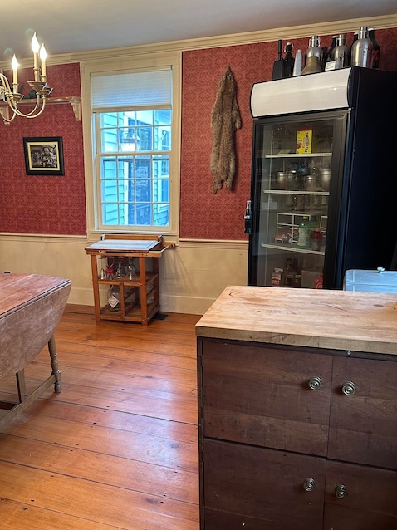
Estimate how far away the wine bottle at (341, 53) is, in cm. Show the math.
Edges: (340, 34), (341, 68)
True size ≈ 22.2 cm
Apparent size = √((341 - 340)² + (68 - 34)²) = 34 px
Focal length ≈ 480 px
Depth = focal length · true size / apparent size = 480 · 22.2 / 34 = 313.4 cm
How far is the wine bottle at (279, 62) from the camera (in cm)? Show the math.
Edges: (279, 40), (279, 79)
True size ≈ 27.4 cm
Apparent size = 79 - 40 = 39 px
Depth = focal length · true size / apparent size = 480 · 27.4 / 39 = 337.2 cm
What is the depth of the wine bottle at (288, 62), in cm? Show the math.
Edges: (289, 42), (289, 77)
True size ≈ 24.1 cm
Apparent size = 77 - 42 = 35 px
Depth = focal length · true size / apparent size = 480 · 24.1 / 35 = 330.5 cm
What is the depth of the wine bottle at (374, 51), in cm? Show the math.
Edges: (373, 29), (376, 68)
True size ≈ 26.0 cm
Apparent size = √((376 - 373)² + (68 - 29)²) = 39 px
Depth = focal length · true size / apparent size = 480 · 26.0 / 39 = 320.0 cm
